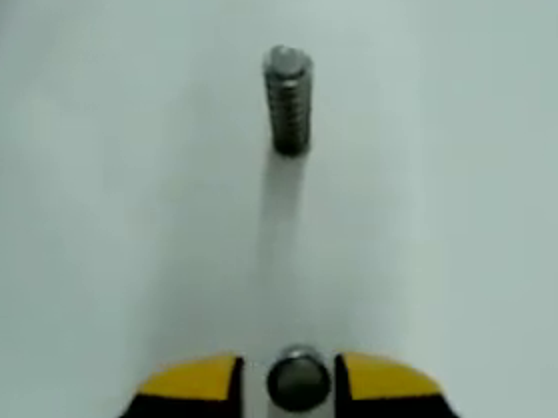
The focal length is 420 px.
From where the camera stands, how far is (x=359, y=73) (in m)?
0.183

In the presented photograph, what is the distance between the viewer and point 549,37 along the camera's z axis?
0.186 meters

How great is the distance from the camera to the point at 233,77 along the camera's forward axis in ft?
0.607

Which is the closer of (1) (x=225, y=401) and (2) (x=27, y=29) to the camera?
(1) (x=225, y=401)

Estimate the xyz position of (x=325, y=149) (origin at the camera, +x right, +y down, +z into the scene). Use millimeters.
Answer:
(19, -25, 172)

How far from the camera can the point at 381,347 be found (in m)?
0.148

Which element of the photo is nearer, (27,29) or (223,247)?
(223,247)

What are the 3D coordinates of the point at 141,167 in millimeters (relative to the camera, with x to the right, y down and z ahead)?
(-59, -17, 174)

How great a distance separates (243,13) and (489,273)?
16.9 centimetres

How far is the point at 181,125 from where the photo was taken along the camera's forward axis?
0.586 ft

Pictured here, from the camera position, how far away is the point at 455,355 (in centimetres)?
14.4

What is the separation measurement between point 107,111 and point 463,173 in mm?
164

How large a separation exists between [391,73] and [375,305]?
104 mm

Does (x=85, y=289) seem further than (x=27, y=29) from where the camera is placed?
No

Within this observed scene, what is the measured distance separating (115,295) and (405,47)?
17.2 centimetres

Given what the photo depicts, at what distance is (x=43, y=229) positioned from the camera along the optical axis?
0.167m

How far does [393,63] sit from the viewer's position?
0.184 m
